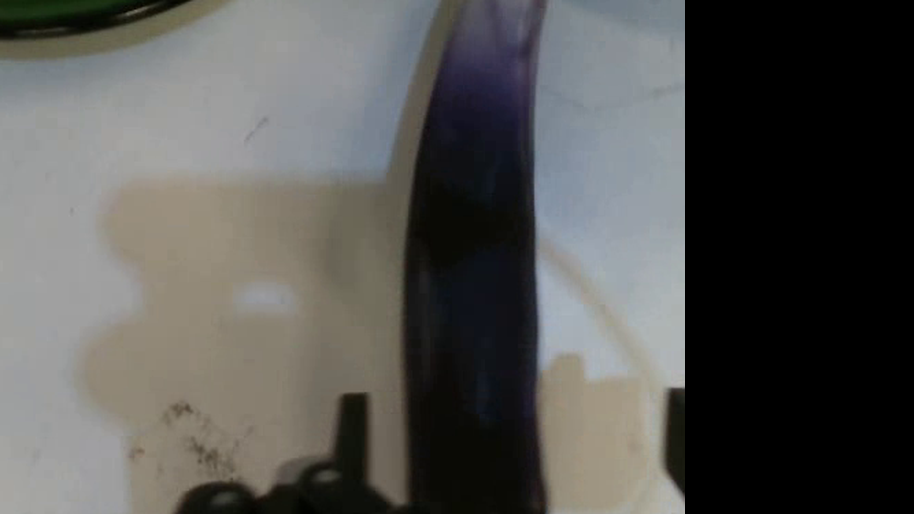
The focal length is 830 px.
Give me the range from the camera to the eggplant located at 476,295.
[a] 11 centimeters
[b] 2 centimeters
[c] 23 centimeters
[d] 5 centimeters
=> [c]
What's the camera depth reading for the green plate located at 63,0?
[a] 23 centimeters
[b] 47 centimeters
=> [a]
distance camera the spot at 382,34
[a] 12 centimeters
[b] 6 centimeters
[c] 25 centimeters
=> [c]
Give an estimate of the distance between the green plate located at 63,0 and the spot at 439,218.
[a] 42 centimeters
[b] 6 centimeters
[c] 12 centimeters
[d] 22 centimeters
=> [c]
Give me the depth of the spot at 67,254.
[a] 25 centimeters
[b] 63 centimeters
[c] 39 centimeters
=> [a]
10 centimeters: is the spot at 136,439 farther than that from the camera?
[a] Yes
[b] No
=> [a]
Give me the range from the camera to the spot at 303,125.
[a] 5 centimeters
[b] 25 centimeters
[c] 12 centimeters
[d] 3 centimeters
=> [b]
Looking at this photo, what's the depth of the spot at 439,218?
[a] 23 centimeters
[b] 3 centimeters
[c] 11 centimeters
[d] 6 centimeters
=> [a]
